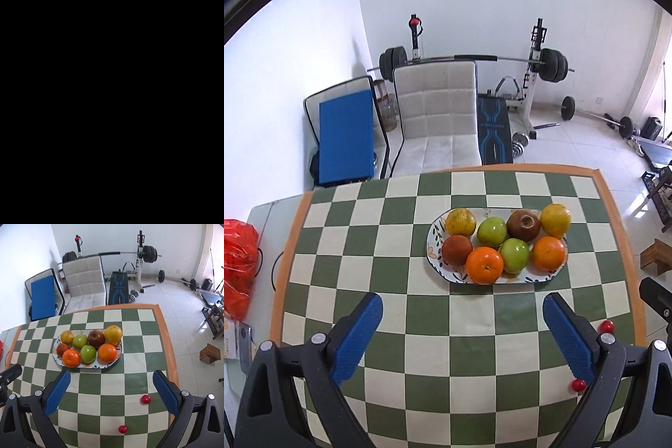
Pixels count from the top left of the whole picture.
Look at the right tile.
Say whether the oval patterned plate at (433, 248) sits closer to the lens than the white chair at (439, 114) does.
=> yes
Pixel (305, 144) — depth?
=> 0.910m
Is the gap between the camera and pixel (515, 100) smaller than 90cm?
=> no
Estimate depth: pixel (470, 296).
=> 0.373m
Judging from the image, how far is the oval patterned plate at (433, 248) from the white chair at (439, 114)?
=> 0.859m
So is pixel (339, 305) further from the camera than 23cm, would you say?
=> yes
